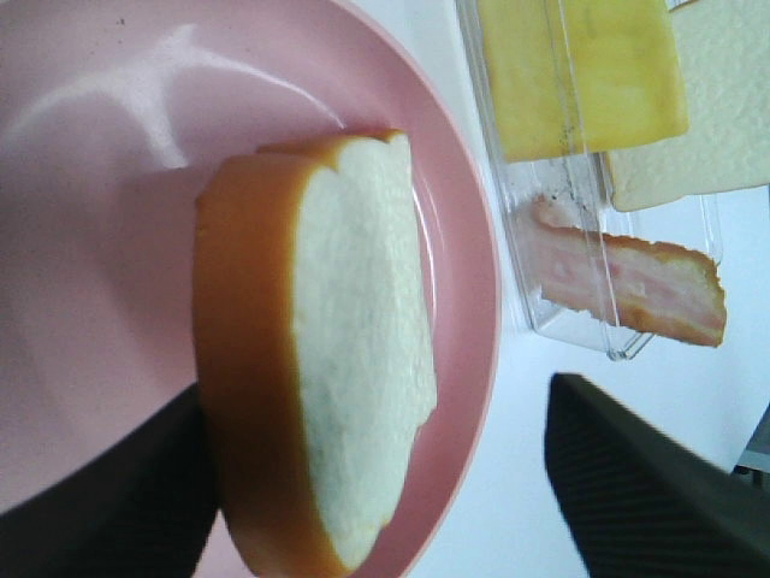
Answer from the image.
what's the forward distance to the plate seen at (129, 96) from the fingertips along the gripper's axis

7.2 centimetres or so.

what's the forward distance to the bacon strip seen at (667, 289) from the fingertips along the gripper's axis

11.9 centimetres or so.

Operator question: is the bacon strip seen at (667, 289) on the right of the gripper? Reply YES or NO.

YES

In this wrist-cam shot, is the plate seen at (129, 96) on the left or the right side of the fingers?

I'd say left.

